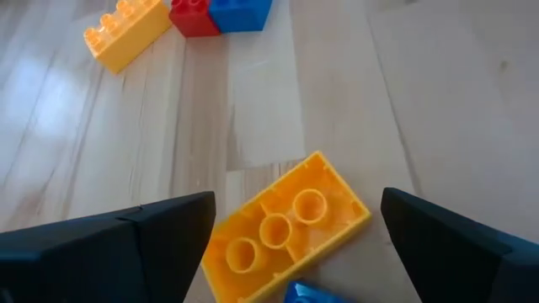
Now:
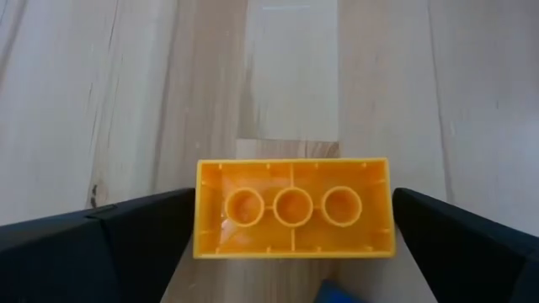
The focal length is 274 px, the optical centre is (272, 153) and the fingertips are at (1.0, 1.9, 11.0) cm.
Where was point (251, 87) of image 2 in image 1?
[234, 129]
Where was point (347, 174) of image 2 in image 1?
[305, 179]
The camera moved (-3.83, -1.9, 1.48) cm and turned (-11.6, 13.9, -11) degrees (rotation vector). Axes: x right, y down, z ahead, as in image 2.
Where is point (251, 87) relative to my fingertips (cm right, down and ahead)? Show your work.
In image 1: (234, 129)
Lens distortion: small
Without the rotation = (234, 129) rotated by (11.6, -13.9, 11) degrees = (171, 53)
Parallax in x = 171 − 251 = -80 px
Pixels from centre = 171 − 272 = -101 px
Depth = (focal length × move right − pixels from centre × move ahead) ÷ parallax = (274 × (-3.83) − (-101) × 1.48) ÷ (-80) = (-1049.42 − (-149.48)) ÷ (-80) = -899.94 ÷ (-80) = 11.2 cm
Right of the camera = (x − centre x) × depth ÷ focal length = (251 − 272) × 11.2 ÷ 274 = -0.9 cm
Down from the camera = (y − centre y) × depth ÷ focal length = (87 − 153) × 11.2 ÷ 274 = -2.7 cm
From the fingertips = (right, down, depth) − fingertips = (-0.9, -2.7, 11.2) − (1.0, 1.9, 11.0) = (-1.9, -4.6, 0.2) cm
Would closing now pinch that exact spot? no
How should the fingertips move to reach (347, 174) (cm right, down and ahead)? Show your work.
In image 1: (305, 179)
Lens distortion: small
Without the rotation = (305, 179) rotated by (11.6, -13.9, 11) degrees = (238, 123)
Parallax in x = 238 − 347 = -109 px
Pixels from centre = 238 − 272 = -34 px
Depth = (focal length × move right − pixels from centre × move ahead) ÷ parallax = (274 × (-3.83) − (-34) × 1.48) ÷ (-109) = (-1049.42 − (-50.32)) ÷ (-109) = -999.1 ÷ (-109) = 9.2 cm
Right of the camera = (x − centre x) × depth ÷ focal length = (347 − 272) × 9.2 ÷ 274 = 2.5 cm
Down from the camera = (y − centre y) × depth ÷ focal length = (174 − 153) × 9.2 ÷ 274 = 0.7 cm
From the fingertips = (right, down, depth) − fingertips = (2.5, 0.7, 9.2) − (1.0, 1.9, 11.0) = (1.5, -1.2, -1.8) cm
Would closing now pinch that exact spot? maybe
